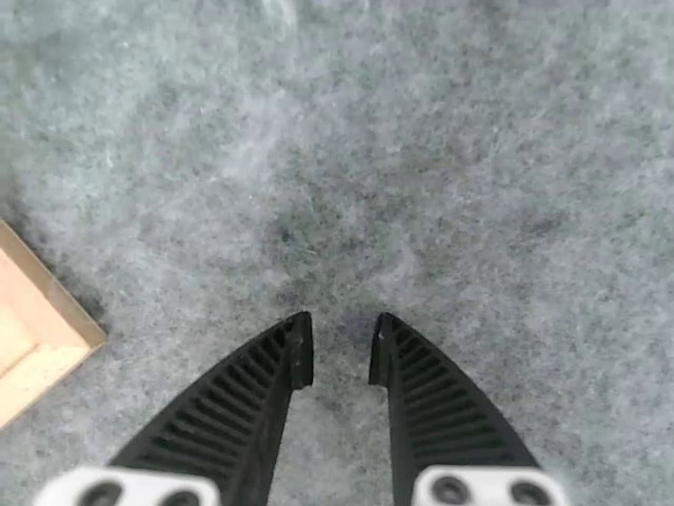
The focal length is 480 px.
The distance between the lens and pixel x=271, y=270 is 0.129 metres.
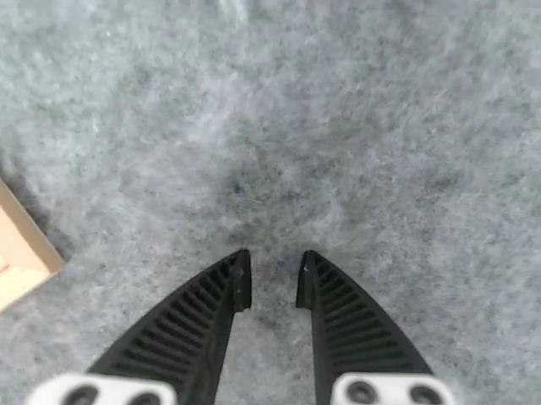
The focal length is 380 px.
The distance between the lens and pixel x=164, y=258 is 0.131 metres.
